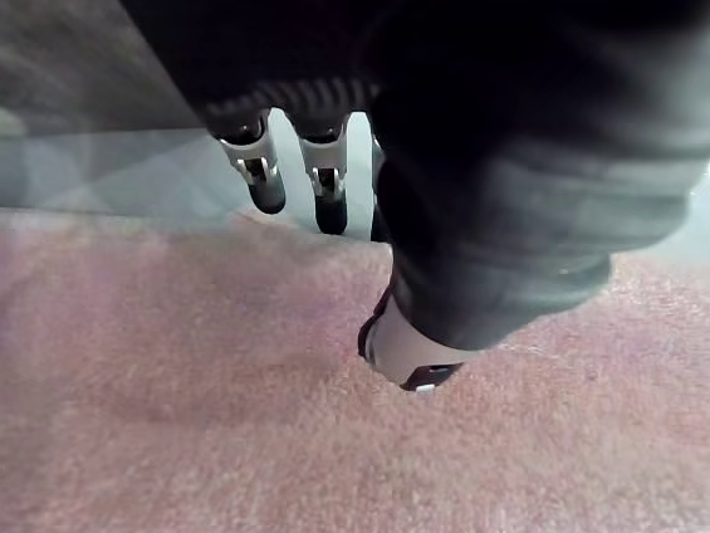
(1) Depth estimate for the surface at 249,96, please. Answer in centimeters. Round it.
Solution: About 9 cm
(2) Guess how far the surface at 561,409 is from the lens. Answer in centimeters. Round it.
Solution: About 14 cm
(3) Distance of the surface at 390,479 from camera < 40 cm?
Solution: Yes
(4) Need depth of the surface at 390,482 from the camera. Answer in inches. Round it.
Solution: About 6 in
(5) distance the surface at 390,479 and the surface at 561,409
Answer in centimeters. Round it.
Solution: About 7 cm
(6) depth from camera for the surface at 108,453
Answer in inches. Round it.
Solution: About 6 in
